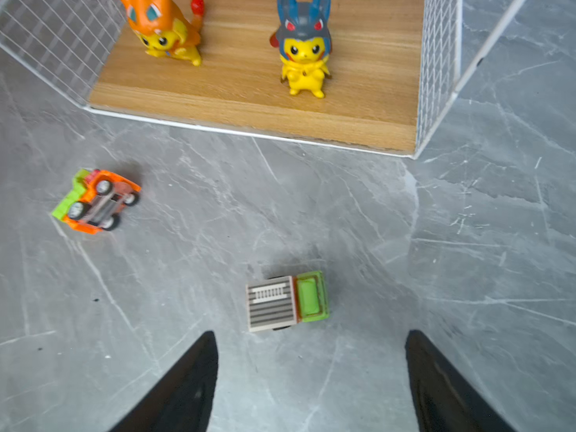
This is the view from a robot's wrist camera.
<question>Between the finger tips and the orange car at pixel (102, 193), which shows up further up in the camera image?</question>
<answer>The orange car at pixel (102, 193).</answer>
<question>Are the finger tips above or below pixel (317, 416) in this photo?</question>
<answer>Above.</answer>
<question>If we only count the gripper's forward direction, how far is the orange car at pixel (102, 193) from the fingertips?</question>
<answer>11.2 centimetres.</answer>
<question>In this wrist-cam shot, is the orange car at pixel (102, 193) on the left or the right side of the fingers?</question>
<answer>Left.</answer>
